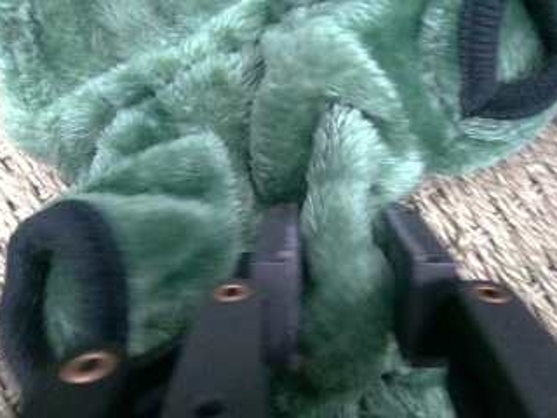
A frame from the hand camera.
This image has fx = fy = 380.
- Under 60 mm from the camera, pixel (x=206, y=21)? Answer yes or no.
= no
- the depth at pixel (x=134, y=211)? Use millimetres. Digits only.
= 97
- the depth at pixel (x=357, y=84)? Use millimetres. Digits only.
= 91
